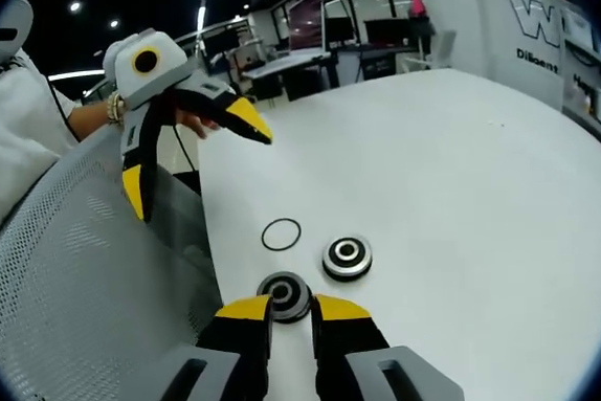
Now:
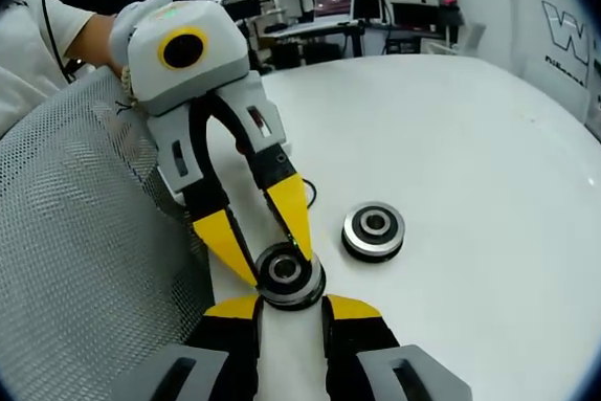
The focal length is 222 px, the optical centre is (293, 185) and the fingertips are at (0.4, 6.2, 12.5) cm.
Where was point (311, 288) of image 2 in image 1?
[301, 305]
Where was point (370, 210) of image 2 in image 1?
[342, 241]
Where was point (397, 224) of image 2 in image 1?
[364, 250]
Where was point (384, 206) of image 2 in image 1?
[354, 236]
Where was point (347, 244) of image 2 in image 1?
[326, 269]
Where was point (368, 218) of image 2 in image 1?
[341, 247]
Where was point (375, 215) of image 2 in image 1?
[346, 244]
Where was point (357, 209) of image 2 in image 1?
[332, 241]
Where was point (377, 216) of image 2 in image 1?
[348, 245]
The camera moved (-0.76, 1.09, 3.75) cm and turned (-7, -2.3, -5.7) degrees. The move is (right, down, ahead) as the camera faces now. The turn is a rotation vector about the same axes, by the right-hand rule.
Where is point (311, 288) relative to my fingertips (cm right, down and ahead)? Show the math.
In image 1: (301, 305)
Lens distortion: too large to triangulate
Depth: about 11.8 cm
Right of the camera: about 1.1 cm
Down from the camera: about 5.9 cm
From the fingertips = (right, down, depth) - fingertips = (1.1, 5.9, 11.8) - (0.4, 6.2, 12.5) = (0.7, -0.3, -0.7) cm
Between the fingers? yes
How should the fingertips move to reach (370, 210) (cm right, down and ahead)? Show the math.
In image 1: (342, 241)
Lens distortion: small
Without the rotation = (342, 241) rotated by (7, 2.3, 5.7) degrees = (346, 218)
Shift in x = 346 - 370 = -24 px
Pixels from centre = 346 - 293 = 53 px
Depth = (focal length * move right - pixels from centre * move ahead) / shift = (222 * (-0.76) - 53 * 3.75) / (-24) = (-168.72 - 198.75) / (-24) = -367.47 / (-24) = 15.3 cm
Right of the camera: about 5.6 cm
Down from the camera: about 1.8 cm
From the fingertips = (right, down, depth) - fingertips = (5.6, 1.8, 15.3) - (0.4, 6.2, 12.5) = (5.2, -4.4, 2.8) cm
Between the fingers? no
